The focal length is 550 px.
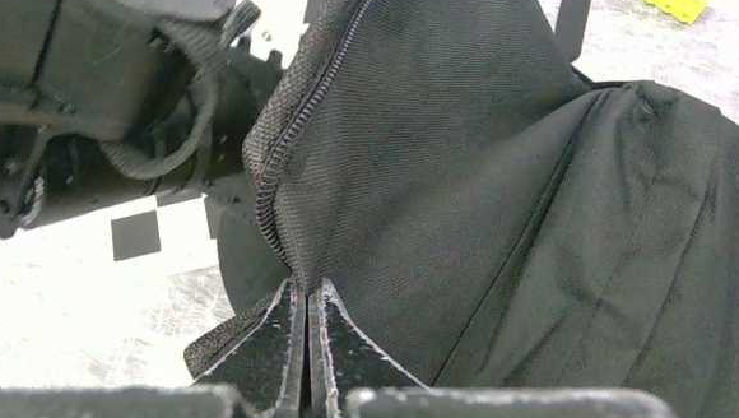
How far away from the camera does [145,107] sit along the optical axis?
0.163m

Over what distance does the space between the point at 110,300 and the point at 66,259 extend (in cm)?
5.1

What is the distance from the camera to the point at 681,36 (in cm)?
50.7

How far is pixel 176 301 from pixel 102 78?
10.69 inches

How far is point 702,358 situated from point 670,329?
2.5 centimetres

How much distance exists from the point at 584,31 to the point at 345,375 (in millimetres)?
498

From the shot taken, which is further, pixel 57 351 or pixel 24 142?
pixel 57 351

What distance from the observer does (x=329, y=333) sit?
10.0 centimetres

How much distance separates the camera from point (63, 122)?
0.514 ft

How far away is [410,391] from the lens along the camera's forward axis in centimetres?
3.5

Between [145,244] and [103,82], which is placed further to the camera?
[145,244]

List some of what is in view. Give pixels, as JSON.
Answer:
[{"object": "bag", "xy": [567, 213]}]

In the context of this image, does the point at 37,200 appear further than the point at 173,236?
No

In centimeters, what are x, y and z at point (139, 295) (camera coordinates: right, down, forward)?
(-17.1, 6.4, 39.2)

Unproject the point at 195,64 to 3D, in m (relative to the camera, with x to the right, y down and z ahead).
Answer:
(-0.050, -0.042, 0.156)

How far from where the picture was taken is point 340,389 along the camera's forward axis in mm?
76

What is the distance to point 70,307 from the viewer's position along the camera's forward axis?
0.385 metres

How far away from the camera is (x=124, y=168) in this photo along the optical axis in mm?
185
